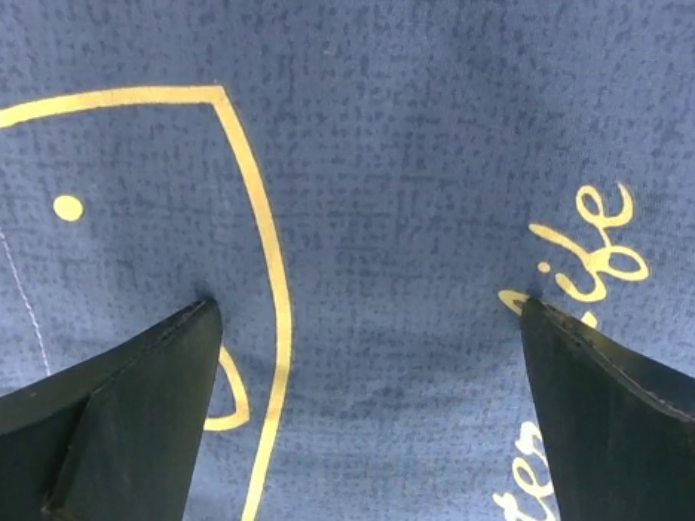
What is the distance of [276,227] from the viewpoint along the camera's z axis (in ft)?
0.431

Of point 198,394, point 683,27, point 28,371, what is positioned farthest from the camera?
point 28,371

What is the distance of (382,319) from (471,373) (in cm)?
2.9

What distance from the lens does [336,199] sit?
5.01 inches

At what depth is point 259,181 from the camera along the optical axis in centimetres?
12.6

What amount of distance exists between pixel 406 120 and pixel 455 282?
0.042m

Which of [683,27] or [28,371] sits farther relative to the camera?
[28,371]

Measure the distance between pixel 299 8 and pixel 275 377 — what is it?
0.302ft

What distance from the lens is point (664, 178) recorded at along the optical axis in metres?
0.120

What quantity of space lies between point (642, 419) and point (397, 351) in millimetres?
73

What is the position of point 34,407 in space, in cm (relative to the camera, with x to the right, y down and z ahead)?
(-4.4, 2.1, 8.3)

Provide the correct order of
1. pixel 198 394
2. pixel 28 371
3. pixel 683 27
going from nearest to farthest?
pixel 683 27, pixel 198 394, pixel 28 371

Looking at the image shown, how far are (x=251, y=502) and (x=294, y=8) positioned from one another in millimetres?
144

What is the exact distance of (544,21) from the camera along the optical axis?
0.350 ft

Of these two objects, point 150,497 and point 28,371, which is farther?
point 28,371

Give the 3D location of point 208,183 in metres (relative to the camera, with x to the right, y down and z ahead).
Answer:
(-0.030, -0.017, 0.126)

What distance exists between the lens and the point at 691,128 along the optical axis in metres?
0.115

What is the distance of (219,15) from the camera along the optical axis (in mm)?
108

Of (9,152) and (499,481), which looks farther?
(499,481)

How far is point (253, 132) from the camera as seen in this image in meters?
0.120

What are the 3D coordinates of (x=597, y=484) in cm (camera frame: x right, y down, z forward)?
(4.3, 3.9, 9.9)

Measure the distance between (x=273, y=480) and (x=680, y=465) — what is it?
5.06 inches

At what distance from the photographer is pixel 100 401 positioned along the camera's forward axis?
8.7 centimetres
